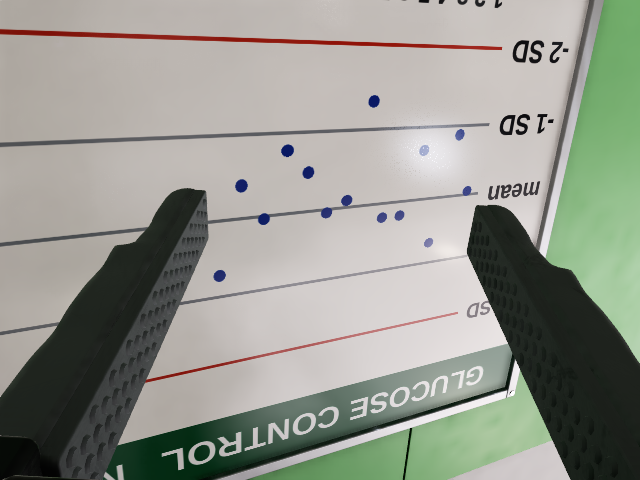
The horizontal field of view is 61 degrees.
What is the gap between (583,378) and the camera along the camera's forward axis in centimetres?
9.6

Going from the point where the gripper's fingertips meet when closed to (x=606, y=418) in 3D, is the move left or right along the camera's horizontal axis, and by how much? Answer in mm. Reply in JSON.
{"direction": "right", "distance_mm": 40}

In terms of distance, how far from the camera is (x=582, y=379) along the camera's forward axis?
9.6 centimetres

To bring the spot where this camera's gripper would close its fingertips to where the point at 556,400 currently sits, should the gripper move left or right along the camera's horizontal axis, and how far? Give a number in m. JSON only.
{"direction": "right", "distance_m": 0.039}

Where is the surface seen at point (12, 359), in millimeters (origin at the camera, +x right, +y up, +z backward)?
(-225, -87, -396)

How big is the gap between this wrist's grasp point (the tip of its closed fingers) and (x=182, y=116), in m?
0.254

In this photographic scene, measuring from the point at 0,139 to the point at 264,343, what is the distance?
262 mm

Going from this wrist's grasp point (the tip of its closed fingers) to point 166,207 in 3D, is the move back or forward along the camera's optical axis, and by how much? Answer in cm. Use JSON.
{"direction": "back", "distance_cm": 1.8}

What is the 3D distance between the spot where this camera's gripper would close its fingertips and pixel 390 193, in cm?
32.7

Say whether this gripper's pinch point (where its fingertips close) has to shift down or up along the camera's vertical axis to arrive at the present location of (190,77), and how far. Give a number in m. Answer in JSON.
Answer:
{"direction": "up", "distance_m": 0.107}

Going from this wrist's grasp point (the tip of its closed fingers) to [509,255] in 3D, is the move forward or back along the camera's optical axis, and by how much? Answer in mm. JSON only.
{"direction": "back", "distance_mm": 32}

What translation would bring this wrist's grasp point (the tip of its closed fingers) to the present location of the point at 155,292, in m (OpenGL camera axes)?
(-0.041, -0.017, 0.052)

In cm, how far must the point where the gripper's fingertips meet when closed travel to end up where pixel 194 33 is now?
25.8

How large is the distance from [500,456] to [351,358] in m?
0.337

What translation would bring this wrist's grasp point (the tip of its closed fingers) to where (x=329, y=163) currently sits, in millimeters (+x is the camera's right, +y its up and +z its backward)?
(2, 58, -282)

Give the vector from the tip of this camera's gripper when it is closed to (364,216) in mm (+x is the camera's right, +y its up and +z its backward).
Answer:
(34, 15, -317)

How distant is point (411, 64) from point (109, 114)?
24.1 centimetres

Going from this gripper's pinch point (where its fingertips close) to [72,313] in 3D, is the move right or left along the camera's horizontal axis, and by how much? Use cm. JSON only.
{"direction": "left", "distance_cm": 5.4}

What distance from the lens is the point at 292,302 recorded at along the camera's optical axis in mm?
486

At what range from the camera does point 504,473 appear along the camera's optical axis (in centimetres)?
76.5
